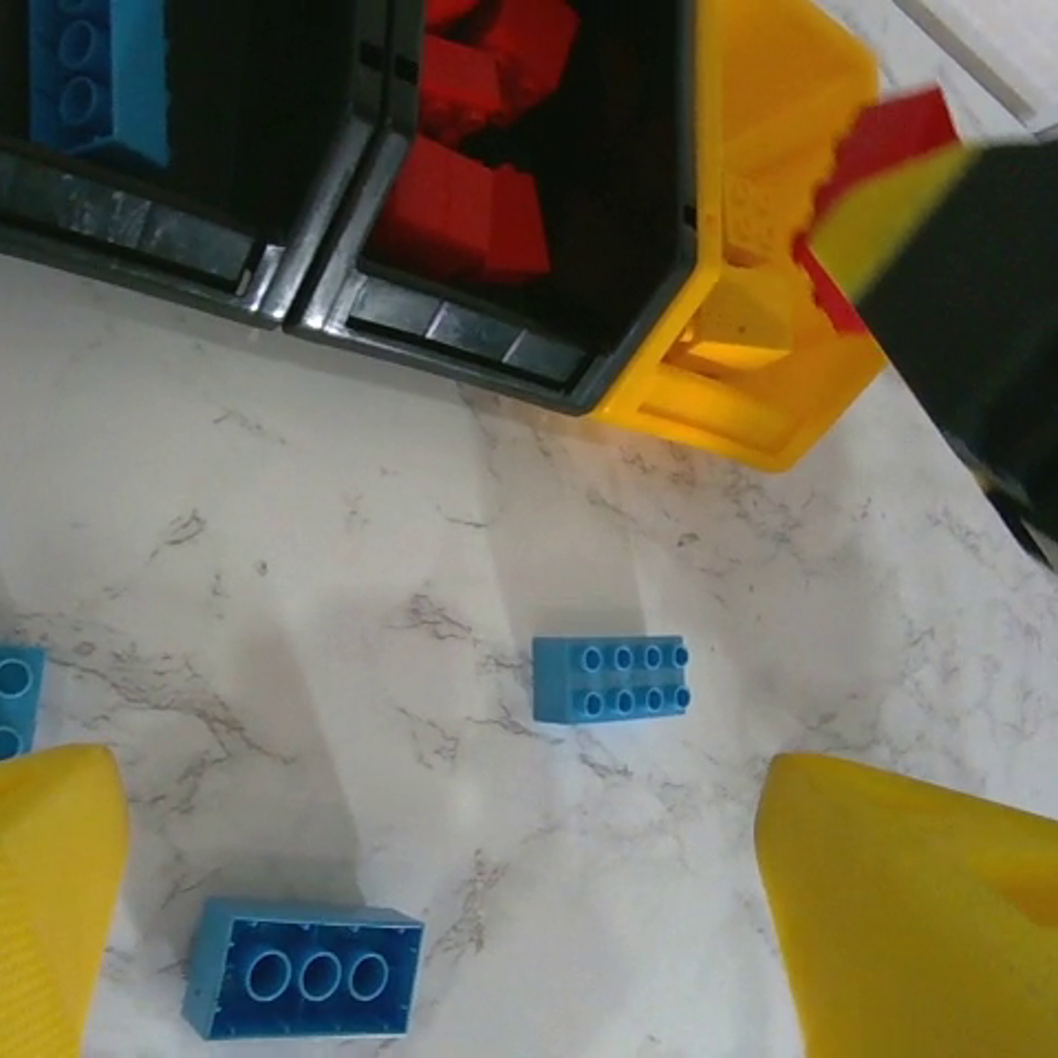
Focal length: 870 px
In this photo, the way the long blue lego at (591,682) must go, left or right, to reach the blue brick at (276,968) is left.
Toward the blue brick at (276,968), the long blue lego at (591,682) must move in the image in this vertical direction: down.
